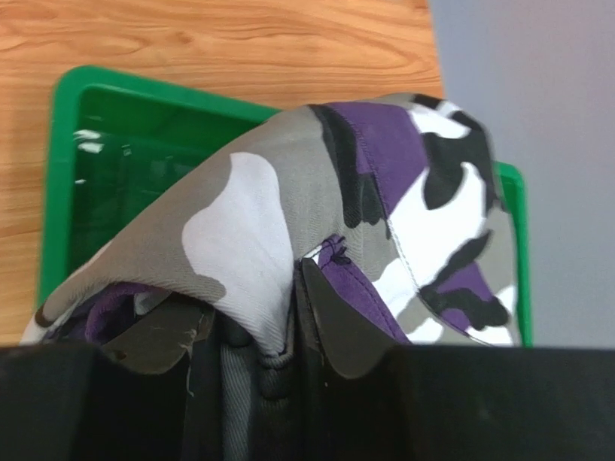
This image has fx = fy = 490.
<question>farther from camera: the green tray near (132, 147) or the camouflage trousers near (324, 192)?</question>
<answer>The green tray is further.</answer>
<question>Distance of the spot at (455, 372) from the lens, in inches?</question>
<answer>1.4in, roughly.</answer>
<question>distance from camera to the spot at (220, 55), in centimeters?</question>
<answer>Its depth is about 32.9cm.</answer>
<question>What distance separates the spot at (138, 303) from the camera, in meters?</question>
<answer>I'd say 0.105m.</answer>
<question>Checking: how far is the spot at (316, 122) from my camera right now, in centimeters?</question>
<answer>About 16.6cm from the camera.</answer>
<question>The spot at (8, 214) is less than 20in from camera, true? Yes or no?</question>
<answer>yes</answer>
